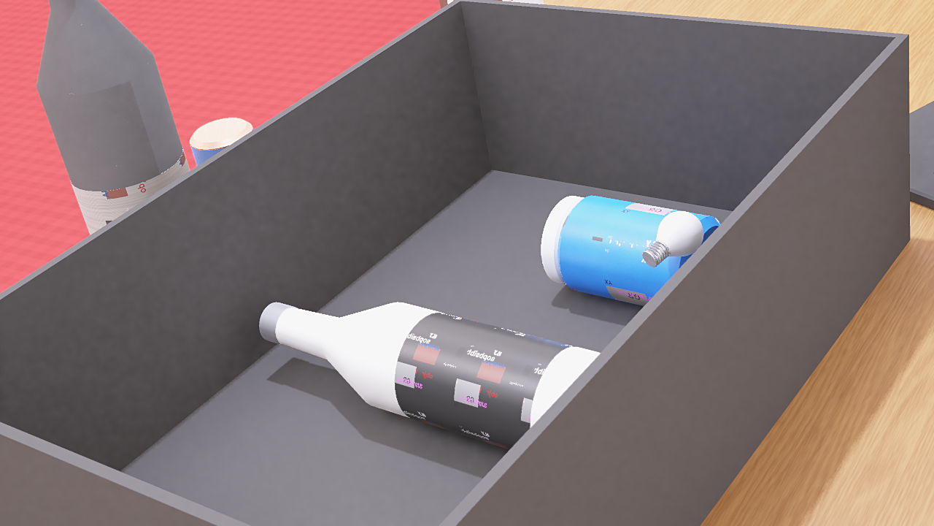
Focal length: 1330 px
1. Range to the jar at (609, 247)?
a: 514 mm
b: 976 mm
b: 976 mm
2. Range to the bulb at (675, 238)?
a: 1656 mm
b: 5402 mm
c: 2991 mm
d: 917 mm
d: 917 mm
3. Range to the spot at (298, 392)?
a: 992 mm
b: 3632 mm
c: 1898 mm
d: 518 mm
a: 992 mm
4. Range to the bottle at (437, 365)?
a: 874 mm
b: 1459 mm
a: 874 mm
5. Range to the spot at (462, 308)?
a: 1051 mm
b: 7220 mm
c: 1998 mm
d: 3798 mm
a: 1051 mm
6. Range to the spot at (293, 212)?
a: 1043 mm
b: 554 mm
a: 1043 mm
